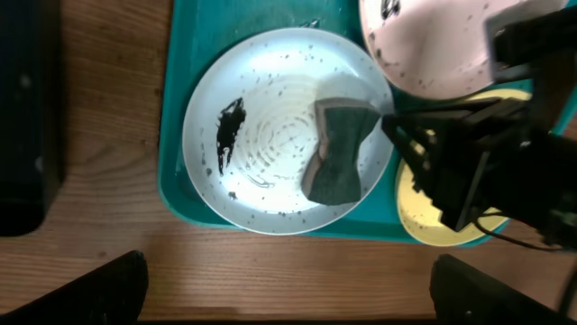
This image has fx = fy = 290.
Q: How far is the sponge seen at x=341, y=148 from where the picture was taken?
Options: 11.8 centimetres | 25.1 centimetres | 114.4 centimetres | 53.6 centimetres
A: 25.1 centimetres
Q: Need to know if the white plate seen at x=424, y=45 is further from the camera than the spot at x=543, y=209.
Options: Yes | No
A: Yes
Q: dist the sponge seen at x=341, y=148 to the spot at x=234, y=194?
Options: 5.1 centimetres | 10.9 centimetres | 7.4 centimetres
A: 10.9 centimetres
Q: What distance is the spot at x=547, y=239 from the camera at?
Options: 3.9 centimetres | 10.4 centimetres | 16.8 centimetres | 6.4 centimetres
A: 16.8 centimetres
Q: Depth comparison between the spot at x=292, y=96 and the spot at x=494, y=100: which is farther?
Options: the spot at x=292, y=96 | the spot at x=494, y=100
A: the spot at x=292, y=96
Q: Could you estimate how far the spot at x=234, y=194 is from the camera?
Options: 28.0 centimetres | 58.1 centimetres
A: 28.0 centimetres
